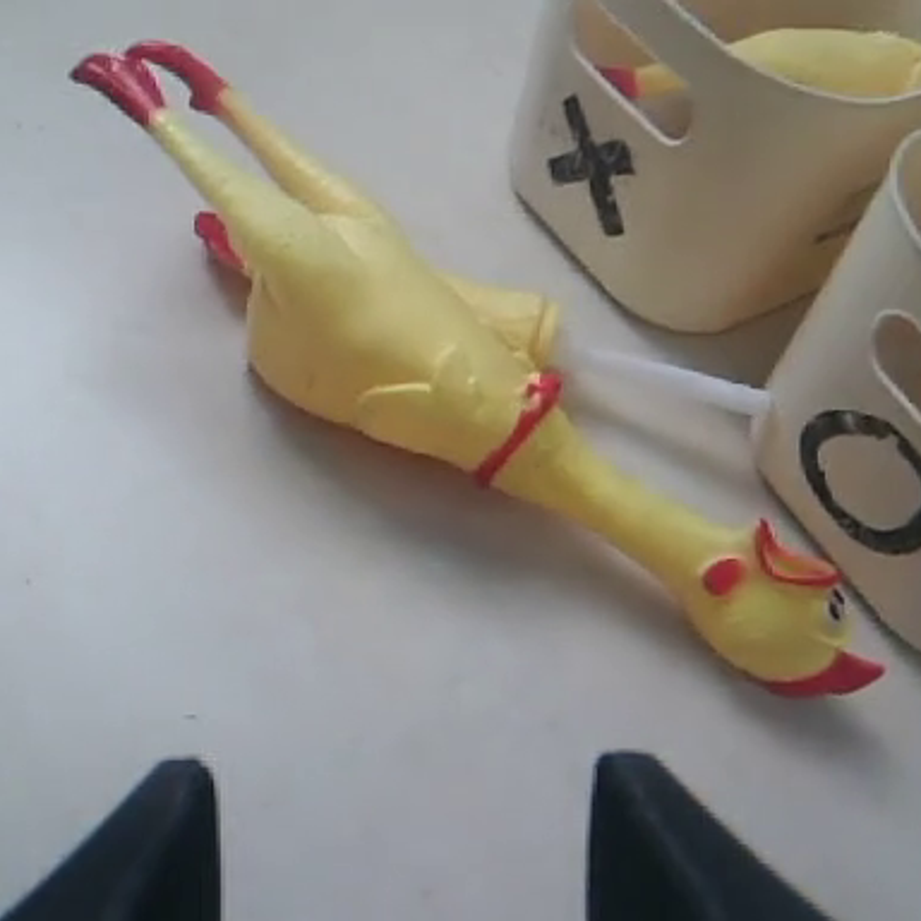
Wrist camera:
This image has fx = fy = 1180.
hand lined up w/ the long yellow rubber chicken at column 406, row 353 to within 1 cm?
no
Would lining up on the white stick mean heading right?
yes
